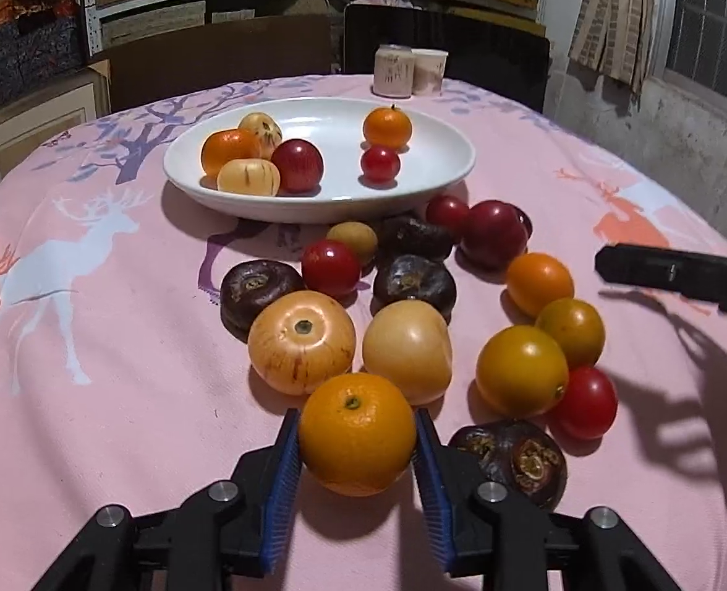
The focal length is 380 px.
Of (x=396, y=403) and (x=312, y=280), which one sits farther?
(x=312, y=280)

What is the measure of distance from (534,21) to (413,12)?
2.349 feet

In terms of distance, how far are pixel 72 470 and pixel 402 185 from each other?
10.86 inches

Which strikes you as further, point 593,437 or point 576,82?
point 576,82

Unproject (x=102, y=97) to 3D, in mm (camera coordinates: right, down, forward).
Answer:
(-893, -713, 958)

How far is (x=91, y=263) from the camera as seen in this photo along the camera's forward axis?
8.17 inches

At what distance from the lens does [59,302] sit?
0.562 feet

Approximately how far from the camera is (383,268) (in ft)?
0.62

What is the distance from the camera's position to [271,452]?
87mm

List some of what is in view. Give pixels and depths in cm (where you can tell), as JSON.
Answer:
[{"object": "white oval plate", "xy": [442, 167]}, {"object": "orange", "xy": [357, 434], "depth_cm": 9.5}]

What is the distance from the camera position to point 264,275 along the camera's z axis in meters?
0.18

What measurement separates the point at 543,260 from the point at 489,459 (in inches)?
4.55

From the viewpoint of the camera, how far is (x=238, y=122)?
1.144ft

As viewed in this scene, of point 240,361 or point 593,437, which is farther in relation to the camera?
point 240,361

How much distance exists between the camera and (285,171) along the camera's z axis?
0.25 meters

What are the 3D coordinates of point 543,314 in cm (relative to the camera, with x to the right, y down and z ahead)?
(8.4, 0.7, 16.4)

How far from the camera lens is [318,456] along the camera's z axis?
0.316ft

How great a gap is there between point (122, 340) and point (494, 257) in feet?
0.68
